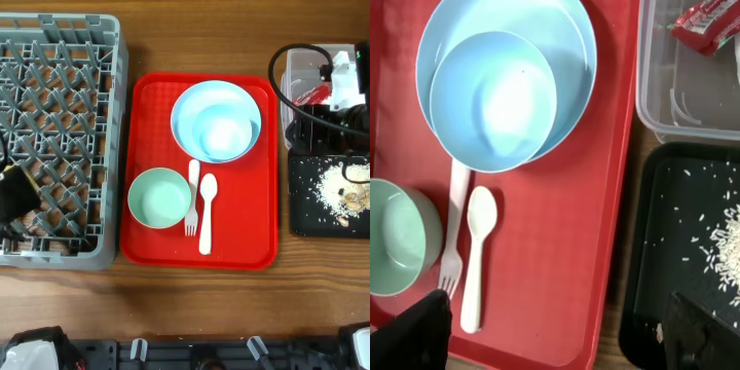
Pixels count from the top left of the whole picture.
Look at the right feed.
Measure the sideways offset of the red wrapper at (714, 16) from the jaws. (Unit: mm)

right: 117 millimeters

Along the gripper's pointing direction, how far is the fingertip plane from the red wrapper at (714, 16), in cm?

20.7 centimeters

